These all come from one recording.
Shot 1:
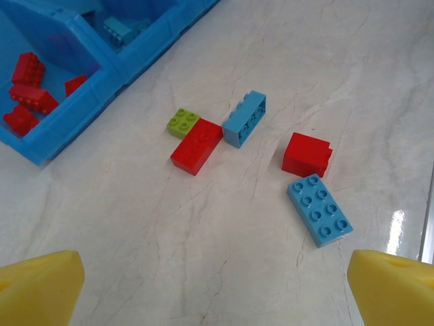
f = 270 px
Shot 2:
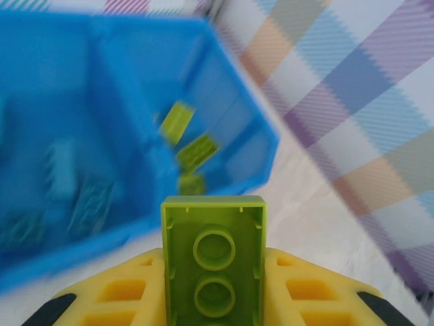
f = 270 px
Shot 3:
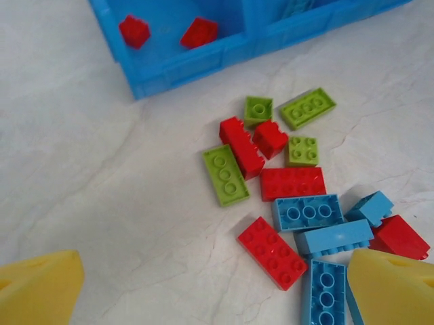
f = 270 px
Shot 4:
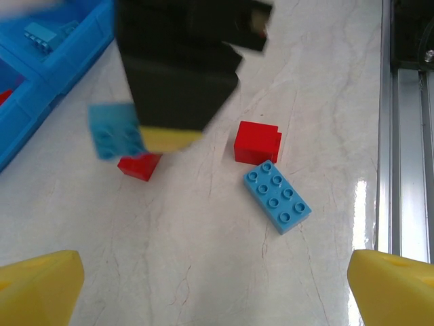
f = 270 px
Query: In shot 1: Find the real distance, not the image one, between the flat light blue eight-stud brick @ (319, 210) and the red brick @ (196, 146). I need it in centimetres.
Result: That's roughly 14.5 cm.
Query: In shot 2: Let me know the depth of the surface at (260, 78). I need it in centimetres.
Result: It's roughly 61.1 cm from the lens.
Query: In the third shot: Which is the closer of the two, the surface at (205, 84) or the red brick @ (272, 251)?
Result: Closer: the red brick @ (272, 251)
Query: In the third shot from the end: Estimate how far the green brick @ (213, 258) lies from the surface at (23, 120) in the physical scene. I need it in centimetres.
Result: Close to 32.8 cm.
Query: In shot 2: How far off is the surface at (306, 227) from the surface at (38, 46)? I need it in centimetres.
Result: About 42.9 cm apart.
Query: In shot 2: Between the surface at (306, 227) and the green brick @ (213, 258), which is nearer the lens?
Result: The green brick @ (213, 258) is nearer.
